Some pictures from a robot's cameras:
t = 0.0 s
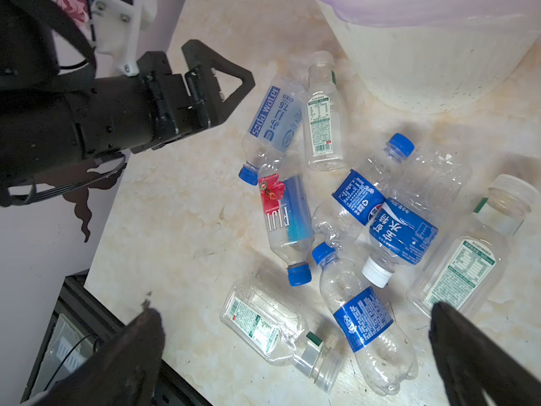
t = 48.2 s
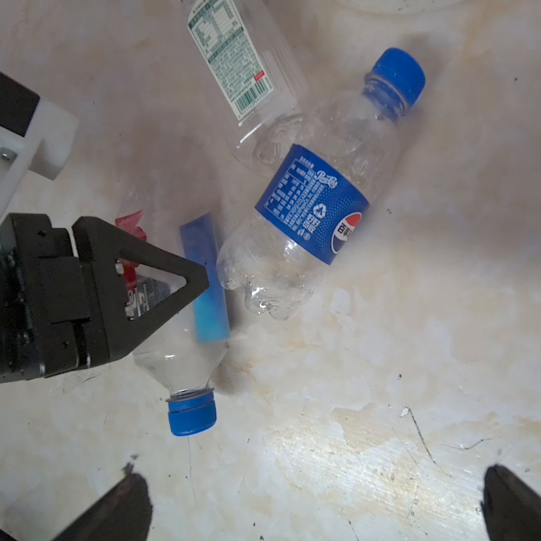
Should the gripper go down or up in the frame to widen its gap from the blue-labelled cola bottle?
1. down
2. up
1
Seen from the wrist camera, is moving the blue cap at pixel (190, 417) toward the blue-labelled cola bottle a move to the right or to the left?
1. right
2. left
1
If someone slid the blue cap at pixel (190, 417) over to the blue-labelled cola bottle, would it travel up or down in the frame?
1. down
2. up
2
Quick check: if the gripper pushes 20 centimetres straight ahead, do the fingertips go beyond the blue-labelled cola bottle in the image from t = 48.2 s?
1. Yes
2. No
1
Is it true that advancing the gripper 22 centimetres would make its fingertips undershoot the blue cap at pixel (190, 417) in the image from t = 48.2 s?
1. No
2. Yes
1
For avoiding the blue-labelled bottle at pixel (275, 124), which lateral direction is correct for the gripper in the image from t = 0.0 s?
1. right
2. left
1
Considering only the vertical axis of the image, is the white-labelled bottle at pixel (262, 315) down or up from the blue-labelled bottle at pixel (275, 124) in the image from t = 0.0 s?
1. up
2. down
2
